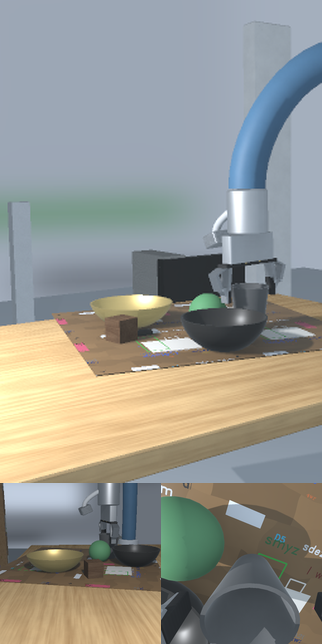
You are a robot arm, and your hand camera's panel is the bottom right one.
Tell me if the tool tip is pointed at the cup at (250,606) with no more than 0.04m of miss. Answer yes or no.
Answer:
yes
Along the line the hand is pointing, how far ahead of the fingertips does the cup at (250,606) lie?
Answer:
2.3cm
